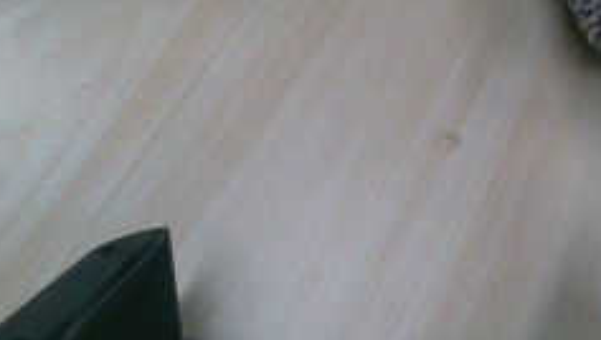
(1) Please tell me the depth of the surface at column 526, row 275 as seen from the camera. (in inches) Just the number.
Solution: 4.1
(2) I want to know how far the surface at column 551, row 54 is from the camera. (in inches) Just the number.
Solution: 5.3
(3) Compared to the surface at column 404, row 277, how much farther from the lens is the surface at column 92, row 140? (in inches) Just the number.
Solution: 0.9
(4) What's the camera depth reading for the surface at column 305, row 39? (in inches) Just the number.
Solution: 5.6
(5) What's the distance from my viewpoint to the surface at column 409, row 6? (in inches) Just the number.
Solution: 5.8
(6) Give the depth of the surface at column 117, row 178 relative to the camera. (in inches) Just the number.
Solution: 4.8
